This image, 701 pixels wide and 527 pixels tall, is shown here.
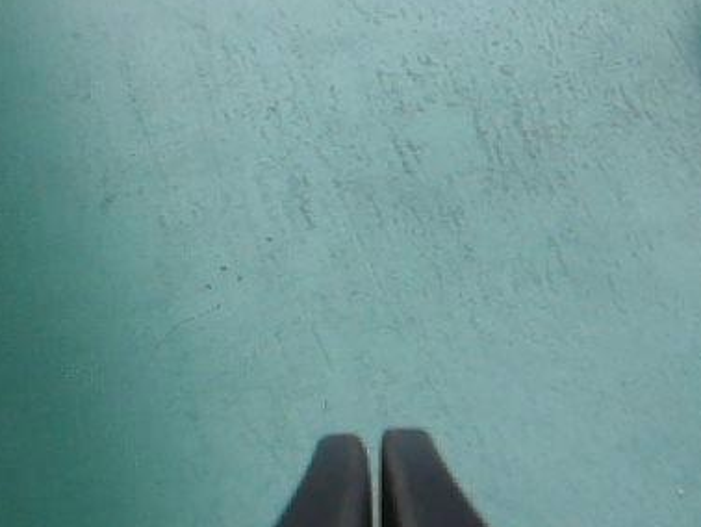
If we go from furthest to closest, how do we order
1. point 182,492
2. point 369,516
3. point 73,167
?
point 73,167 → point 182,492 → point 369,516

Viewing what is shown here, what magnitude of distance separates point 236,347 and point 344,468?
35.9 cm

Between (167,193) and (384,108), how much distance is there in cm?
13.9

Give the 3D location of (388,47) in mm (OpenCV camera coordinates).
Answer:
(24, -136, 577)

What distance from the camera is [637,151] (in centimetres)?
53.9

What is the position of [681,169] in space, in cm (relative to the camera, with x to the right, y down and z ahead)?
(19.3, -5.5, 53.2)

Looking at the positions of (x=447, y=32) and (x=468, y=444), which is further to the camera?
(x=447, y=32)

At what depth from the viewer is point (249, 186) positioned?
1.686 feet

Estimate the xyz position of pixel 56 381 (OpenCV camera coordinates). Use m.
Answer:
(-0.141, 0.057, 0.446)

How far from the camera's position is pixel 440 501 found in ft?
0.32

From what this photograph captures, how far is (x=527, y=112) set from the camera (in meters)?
0.55

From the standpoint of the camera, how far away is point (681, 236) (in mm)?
507

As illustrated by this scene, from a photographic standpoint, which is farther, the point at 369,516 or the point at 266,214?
the point at 266,214

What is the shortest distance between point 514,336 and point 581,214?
9.1cm

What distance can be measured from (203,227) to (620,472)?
0.25m

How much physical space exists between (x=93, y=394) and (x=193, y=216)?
0.11 metres

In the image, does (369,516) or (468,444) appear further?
(468,444)

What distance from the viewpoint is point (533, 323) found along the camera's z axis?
473mm

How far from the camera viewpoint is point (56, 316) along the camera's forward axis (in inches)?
18.29

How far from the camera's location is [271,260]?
0.49m

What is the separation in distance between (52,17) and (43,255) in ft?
0.59

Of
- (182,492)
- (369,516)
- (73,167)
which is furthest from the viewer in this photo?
(73,167)

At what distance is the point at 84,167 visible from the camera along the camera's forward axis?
0.52 meters
